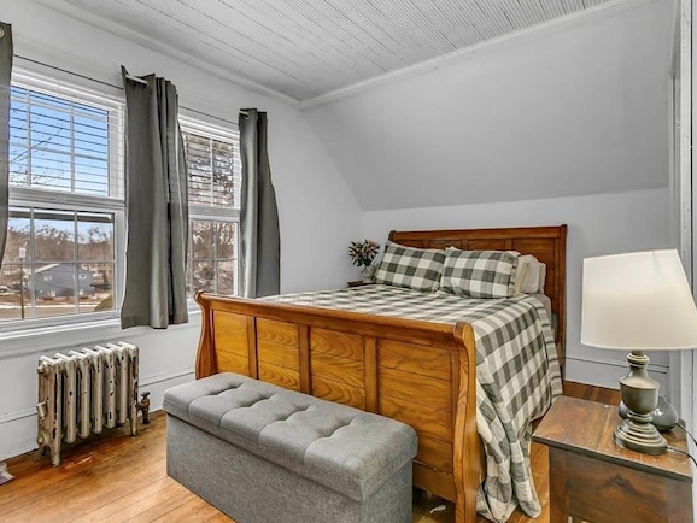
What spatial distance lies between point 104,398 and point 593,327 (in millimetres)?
2417

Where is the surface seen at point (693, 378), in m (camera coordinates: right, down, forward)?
(1.20, 0.41, 1.43)

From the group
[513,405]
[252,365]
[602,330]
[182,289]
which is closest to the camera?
[602,330]

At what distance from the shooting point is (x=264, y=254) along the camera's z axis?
328 centimetres

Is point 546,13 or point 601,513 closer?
point 601,513

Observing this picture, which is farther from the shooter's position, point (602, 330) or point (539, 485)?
point (539, 485)

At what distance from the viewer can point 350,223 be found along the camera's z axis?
4394 mm

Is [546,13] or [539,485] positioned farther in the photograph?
[546,13]

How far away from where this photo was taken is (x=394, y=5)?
7.42ft

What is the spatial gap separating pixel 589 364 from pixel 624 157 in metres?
1.60

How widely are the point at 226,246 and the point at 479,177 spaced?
2.25 meters

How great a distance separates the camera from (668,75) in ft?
8.18

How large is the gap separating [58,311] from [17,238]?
47cm

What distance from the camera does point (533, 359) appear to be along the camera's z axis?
2.34m

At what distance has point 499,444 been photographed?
1.61 metres

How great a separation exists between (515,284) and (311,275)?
186cm

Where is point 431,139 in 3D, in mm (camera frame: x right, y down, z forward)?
(707, -1051, 3485)

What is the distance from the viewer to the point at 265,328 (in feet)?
7.13

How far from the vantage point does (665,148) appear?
2.82 m

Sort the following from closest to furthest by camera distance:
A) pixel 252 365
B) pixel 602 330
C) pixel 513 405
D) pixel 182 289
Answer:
pixel 602 330 → pixel 513 405 → pixel 252 365 → pixel 182 289

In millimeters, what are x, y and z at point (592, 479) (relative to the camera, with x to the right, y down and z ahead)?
(629, 562, 1057)

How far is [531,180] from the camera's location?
3.38m

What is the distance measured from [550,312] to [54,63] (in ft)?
12.2
